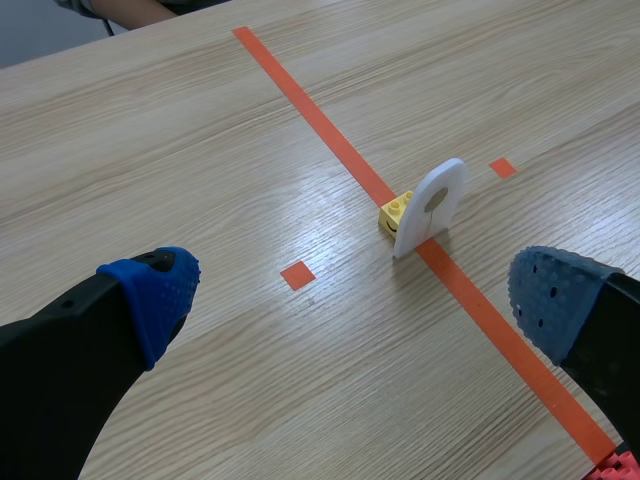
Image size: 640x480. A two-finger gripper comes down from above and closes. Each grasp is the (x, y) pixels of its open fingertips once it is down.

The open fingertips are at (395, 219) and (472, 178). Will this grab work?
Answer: Yes

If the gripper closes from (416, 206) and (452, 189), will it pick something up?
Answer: No

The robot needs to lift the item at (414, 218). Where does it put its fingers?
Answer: [[392, 221], [473, 176]]

